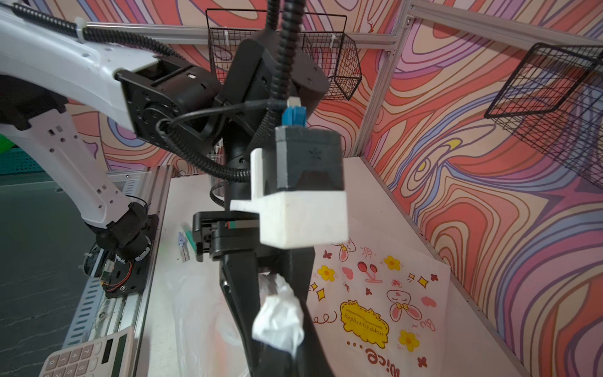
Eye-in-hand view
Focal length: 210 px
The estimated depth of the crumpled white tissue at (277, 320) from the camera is 7.7 centimetres.
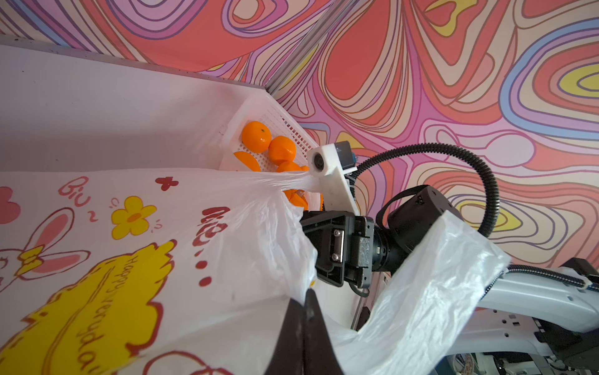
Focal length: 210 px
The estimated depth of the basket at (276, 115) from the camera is 56.4 centimetres.
